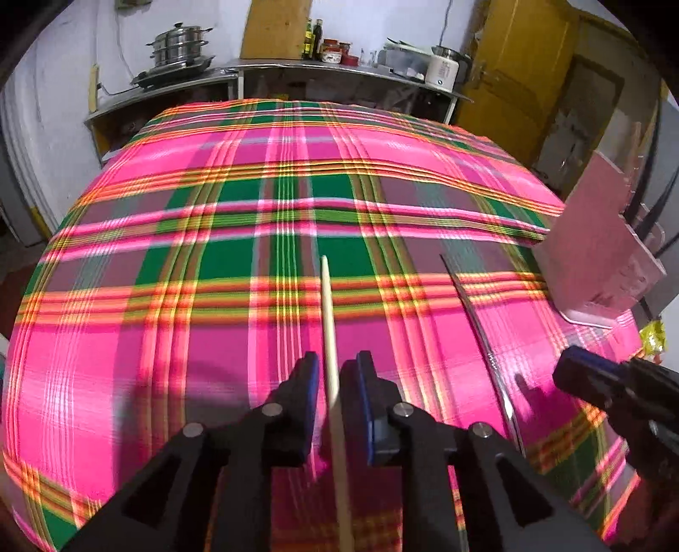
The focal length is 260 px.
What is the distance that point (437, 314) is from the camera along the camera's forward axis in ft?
0.505

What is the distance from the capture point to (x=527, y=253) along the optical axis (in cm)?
21.6

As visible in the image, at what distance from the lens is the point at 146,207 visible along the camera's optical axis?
0.567 ft

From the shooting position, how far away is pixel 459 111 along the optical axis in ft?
3.466

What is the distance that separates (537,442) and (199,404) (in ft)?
0.650

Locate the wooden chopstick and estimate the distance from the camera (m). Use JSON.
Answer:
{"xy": [329, 323], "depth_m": 0.139}

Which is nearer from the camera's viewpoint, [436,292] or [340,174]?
[436,292]

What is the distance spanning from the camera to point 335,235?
17.9cm

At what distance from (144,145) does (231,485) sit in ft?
1.310

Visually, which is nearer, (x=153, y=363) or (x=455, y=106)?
(x=153, y=363)

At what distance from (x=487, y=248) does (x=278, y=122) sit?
307 millimetres

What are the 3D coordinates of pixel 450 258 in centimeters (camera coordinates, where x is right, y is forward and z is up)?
(8.8, 18.5, 2.6)

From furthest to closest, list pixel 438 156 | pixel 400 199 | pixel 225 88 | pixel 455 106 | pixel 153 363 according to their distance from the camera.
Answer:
pixel 455 106
pixel 225 88
pixel 438 156
pixel 400 199
pixel 153 363

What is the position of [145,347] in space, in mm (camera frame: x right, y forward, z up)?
(-104, 113, -30)

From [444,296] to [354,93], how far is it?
4.783 ft

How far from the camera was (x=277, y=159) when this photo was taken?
22.8cm

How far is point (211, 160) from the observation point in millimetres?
222

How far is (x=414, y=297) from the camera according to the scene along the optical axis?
0.159 m
